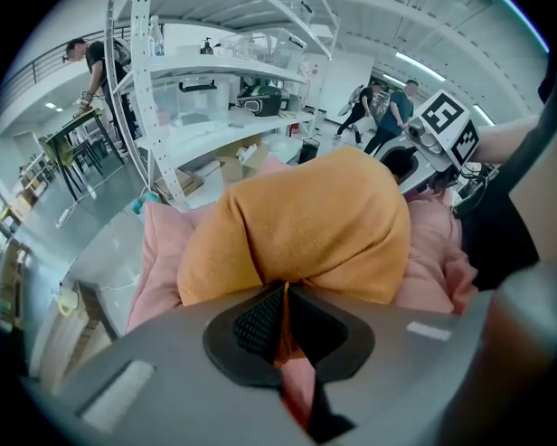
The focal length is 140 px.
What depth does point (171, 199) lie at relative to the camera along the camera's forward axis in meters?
0.862

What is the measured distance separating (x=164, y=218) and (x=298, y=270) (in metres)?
0.450

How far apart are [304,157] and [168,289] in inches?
74.33

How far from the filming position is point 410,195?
15.7 cm

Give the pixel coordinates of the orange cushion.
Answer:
(309, 223)

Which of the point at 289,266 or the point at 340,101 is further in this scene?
the point at 340,101

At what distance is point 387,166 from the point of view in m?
0.198

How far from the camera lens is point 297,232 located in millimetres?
107

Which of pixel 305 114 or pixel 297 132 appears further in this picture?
pixel 297 132

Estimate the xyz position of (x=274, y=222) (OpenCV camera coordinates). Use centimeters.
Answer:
(-0.3, -0.1, 10.9)

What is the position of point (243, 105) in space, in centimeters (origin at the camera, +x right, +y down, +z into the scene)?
(-31.5, -102.8, 95.1)

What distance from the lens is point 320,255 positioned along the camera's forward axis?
4.21 inches

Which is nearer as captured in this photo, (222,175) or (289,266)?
(289,266)

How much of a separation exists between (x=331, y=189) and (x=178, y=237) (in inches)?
15.68

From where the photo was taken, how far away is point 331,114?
12.771 feet

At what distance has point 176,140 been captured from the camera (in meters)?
0.499

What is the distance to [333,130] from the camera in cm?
347.1

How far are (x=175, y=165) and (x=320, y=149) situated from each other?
248.1 centimetres
